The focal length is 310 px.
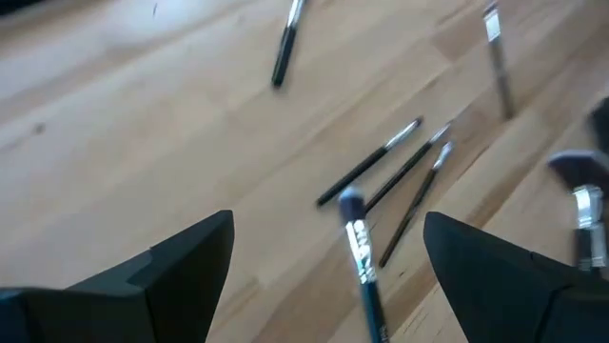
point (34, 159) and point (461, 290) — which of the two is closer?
point (461, 290)

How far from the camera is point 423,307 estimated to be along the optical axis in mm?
243

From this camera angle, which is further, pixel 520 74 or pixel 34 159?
pixel 520 74

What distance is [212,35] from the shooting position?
0.954 feet

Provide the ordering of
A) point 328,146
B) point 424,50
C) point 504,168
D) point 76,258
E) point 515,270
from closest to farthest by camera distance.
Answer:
point 515,270 < point 76,258 < point 328,146 < point 504,168 < point 424,50

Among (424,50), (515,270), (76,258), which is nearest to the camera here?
(515,270)

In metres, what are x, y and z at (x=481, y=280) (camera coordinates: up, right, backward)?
(-0.027, 0.045, -0.078)

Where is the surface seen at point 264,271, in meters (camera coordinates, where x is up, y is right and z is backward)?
(-0.072, -0.032, -0.231)

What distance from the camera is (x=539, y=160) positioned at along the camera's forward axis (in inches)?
12.24

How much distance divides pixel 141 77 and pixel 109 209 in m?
0.12

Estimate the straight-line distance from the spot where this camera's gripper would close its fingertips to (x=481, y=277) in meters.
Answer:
0.05

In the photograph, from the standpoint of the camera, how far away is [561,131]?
329mm

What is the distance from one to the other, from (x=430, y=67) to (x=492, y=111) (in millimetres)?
80

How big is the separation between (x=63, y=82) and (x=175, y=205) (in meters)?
0.14

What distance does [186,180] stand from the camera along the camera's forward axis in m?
0.24

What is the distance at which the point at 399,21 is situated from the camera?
34.0 cm

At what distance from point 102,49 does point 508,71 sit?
1.356ft

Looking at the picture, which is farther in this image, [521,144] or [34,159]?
[521,144]

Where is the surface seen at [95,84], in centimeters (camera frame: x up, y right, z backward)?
(7.5, -17.7, -25.5)

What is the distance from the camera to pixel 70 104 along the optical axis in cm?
24.6

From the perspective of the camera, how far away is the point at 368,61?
0.31 meters

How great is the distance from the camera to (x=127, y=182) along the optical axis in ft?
0.77

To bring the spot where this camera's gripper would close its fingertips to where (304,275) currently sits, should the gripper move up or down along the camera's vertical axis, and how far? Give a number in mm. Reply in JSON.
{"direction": "down", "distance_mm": 58}

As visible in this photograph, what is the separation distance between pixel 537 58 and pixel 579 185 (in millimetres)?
159

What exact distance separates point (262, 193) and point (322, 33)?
0.589 ft

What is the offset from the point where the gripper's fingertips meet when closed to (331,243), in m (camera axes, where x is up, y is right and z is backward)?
(-0.036, 0.010, -0.137)

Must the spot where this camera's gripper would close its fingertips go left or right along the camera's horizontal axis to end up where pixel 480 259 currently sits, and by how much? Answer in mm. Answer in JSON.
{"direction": "right", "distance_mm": 34}
